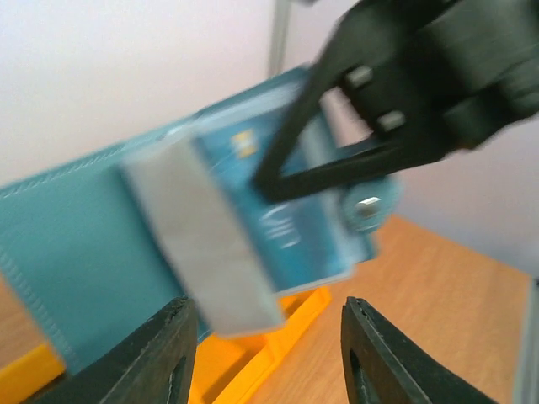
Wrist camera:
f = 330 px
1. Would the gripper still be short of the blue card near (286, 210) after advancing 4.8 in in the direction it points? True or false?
false
